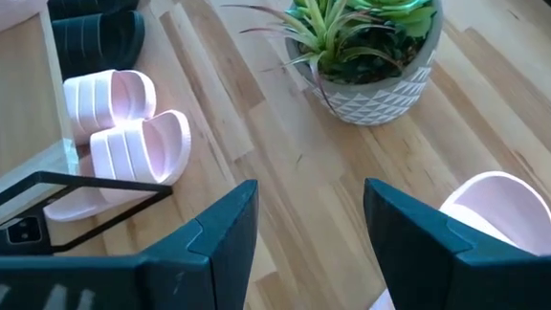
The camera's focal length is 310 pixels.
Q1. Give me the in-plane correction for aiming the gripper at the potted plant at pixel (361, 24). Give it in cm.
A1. 4.3cm to the right and 5.4cm up

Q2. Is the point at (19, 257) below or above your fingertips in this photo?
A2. below

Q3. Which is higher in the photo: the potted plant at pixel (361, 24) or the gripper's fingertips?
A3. the potted plant at pixel (361, 24)

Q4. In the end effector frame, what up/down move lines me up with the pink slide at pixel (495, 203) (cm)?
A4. 10.6cm down

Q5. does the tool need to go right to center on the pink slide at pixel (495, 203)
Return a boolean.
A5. true

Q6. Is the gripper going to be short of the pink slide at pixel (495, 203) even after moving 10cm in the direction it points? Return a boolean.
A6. true

